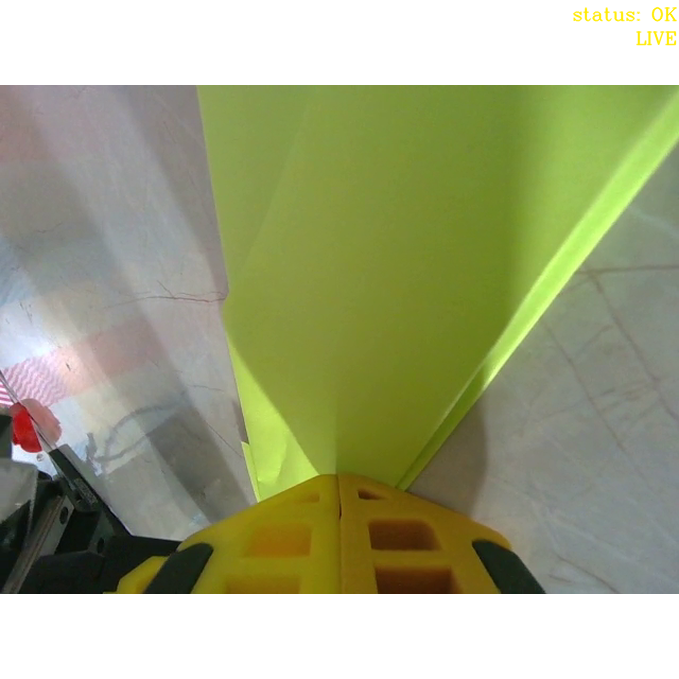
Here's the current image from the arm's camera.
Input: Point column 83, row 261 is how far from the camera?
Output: 150 mm, roughly.
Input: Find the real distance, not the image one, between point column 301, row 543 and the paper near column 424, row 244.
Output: Looks like 54 mm.
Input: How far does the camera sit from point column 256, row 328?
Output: I'd say 92 mm.
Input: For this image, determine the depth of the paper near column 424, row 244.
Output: Estimated at 56 mm.
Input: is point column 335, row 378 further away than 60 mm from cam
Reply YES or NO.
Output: YES.
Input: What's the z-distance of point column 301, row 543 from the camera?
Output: The depth is 72 mm.
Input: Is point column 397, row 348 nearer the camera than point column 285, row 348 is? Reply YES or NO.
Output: YES.
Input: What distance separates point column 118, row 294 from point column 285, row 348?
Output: Best guess: 84 mm.
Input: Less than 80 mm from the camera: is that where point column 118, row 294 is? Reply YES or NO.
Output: NO.
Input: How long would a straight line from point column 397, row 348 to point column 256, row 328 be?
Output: approx 37 mm
